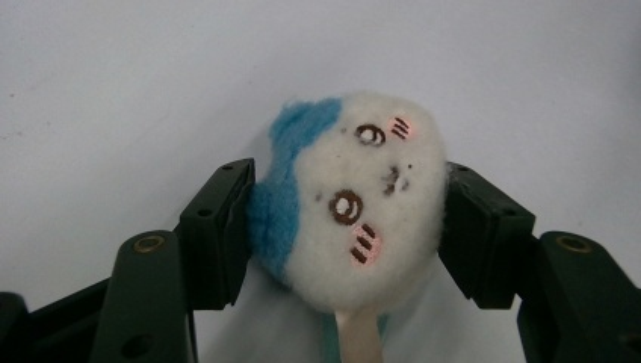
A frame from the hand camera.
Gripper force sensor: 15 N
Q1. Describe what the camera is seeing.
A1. A black gripper has its two jaws on either side of a fuzzy white and blue plush with an embroidered face. Behind it is a plain, pale surface with a few small dark specks.

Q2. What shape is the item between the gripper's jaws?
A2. A rounded oval

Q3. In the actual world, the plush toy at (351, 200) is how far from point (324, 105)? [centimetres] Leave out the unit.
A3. 2.5

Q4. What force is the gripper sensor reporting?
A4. 15 N

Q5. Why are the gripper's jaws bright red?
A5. The jaws aren't red; they are black.

